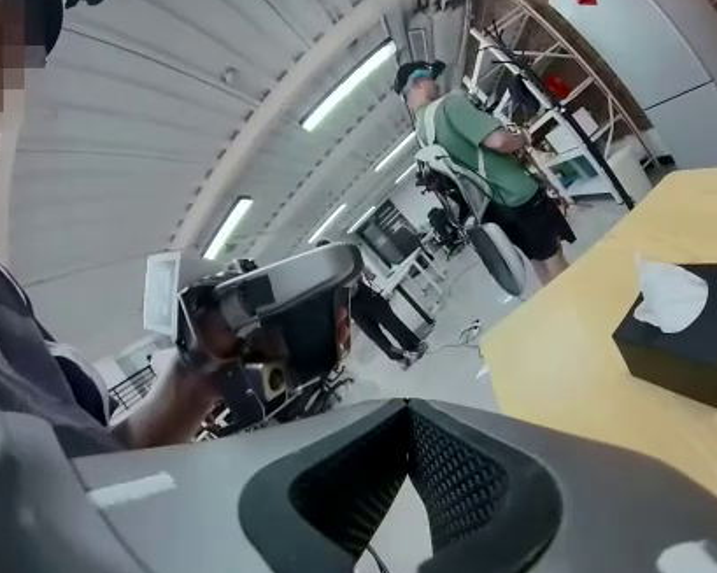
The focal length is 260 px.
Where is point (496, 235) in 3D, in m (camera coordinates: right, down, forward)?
(0.605, -0.222, 1.053)

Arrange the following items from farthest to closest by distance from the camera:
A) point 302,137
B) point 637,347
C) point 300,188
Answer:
point 300,188 > point 302,137 > point 637,347

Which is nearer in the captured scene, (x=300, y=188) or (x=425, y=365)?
(x=425, y=365)

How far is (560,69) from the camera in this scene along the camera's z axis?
1609 millimetres

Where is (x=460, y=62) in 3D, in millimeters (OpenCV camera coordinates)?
(1426, -3445, 3073)

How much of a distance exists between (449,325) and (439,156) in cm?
214.9

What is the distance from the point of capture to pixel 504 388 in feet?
1.218

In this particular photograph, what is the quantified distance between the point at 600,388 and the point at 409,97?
1.365 m

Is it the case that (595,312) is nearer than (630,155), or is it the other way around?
(595,312)

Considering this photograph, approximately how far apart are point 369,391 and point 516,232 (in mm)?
2580

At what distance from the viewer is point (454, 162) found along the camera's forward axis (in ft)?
3.280

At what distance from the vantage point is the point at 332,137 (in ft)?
11.784

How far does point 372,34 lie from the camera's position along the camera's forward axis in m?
2.096

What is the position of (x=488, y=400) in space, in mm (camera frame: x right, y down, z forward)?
(751, 699, 1413)

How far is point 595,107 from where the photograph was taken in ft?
5.189

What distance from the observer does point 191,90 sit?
5.128 ft

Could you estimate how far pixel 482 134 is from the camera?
0.877m

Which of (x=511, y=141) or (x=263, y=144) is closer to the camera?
(x=511, y=141)

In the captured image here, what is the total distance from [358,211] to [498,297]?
3.402 meters

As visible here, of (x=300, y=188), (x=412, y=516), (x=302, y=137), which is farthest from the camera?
(x=300, y=188)

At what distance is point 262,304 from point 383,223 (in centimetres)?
501.4

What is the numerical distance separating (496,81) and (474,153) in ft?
10.418

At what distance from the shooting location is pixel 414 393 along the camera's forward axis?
221.2 centimetres
